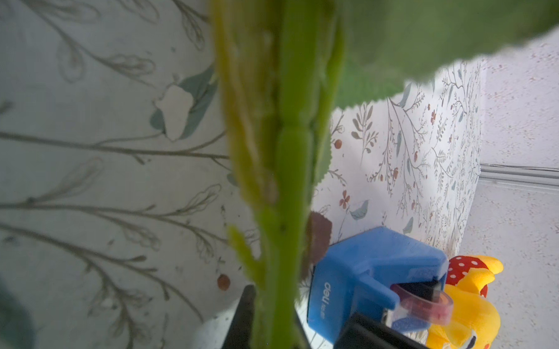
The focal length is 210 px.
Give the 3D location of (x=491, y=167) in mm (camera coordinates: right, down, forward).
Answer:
(575, -17, 597)

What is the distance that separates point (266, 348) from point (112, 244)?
0.056m

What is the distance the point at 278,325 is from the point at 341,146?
10.1cm

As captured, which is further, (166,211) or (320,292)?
(320,292)

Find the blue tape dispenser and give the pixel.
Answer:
(367, 276)

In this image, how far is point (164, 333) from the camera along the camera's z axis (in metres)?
0.074

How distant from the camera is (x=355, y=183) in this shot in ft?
0.499

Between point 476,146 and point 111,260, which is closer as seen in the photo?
point 111,260

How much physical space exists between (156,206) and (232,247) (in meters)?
0.034

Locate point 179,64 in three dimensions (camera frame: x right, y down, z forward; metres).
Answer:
(-0.034, -0.035, 0.069)

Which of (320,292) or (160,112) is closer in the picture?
(160,112)

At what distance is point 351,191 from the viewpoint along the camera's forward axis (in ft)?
0.489

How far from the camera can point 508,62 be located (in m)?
0.398

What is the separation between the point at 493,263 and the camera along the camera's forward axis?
407 mm

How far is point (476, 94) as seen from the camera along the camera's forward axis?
0.389 m

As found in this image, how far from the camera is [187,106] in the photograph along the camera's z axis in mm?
72

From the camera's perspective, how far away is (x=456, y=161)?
1.206 ft

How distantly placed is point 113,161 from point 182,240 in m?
0.033
